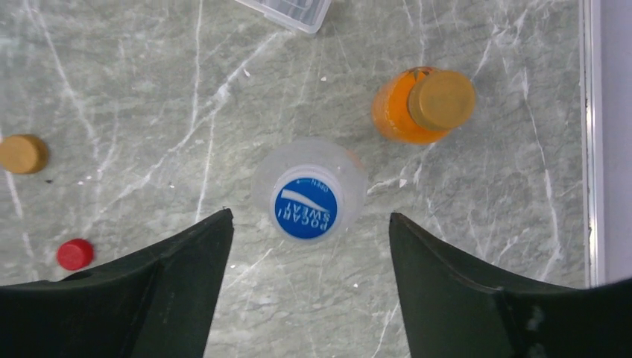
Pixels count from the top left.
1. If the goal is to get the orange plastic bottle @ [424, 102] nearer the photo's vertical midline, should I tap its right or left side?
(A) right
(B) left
A
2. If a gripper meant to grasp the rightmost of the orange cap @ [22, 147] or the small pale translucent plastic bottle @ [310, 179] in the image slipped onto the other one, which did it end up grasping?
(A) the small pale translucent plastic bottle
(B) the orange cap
B
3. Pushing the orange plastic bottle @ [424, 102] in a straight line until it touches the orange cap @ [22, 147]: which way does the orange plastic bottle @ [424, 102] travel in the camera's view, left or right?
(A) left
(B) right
A
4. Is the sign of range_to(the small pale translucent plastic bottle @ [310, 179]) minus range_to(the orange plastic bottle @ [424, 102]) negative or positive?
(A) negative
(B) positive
A
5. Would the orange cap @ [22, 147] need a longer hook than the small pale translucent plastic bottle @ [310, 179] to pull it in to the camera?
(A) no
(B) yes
B
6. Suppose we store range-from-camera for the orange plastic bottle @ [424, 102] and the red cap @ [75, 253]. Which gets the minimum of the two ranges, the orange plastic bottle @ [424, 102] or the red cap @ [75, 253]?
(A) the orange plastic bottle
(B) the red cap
A
